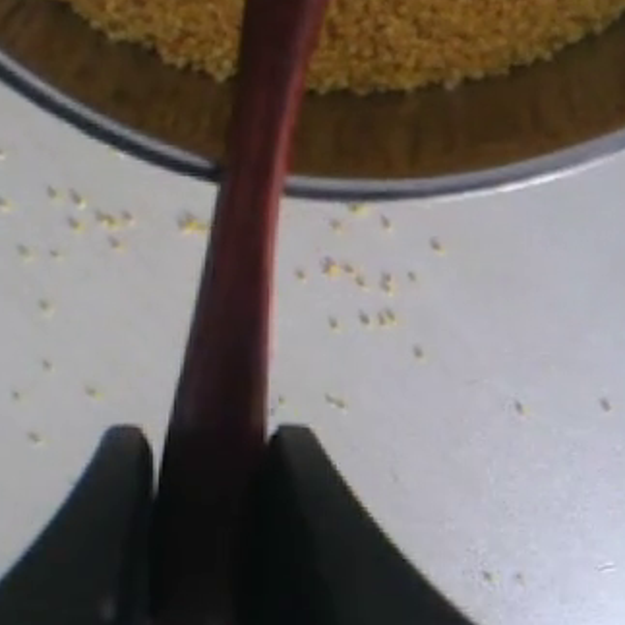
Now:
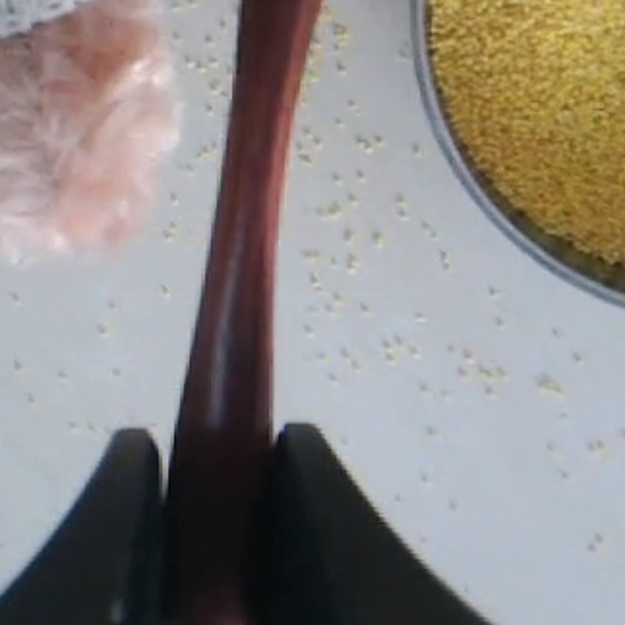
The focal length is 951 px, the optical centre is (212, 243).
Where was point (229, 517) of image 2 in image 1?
moved
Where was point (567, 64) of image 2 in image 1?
out of view
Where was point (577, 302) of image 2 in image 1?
hidden
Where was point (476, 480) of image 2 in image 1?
[116, 357]
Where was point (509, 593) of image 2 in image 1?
hidden
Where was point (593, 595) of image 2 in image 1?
hidden
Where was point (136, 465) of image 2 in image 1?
on the gripper
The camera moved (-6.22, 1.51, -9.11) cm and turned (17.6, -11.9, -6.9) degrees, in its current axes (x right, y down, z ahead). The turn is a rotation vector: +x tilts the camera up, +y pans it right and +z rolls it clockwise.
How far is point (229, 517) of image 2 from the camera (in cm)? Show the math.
Match in image 1: it moved, so can't triangulate
Depth by eye ~ 10.4 cm
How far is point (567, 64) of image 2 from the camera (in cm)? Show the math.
Match in image 1: out of view, so can't triangulate
Depth by eye ~ 21.0 cm
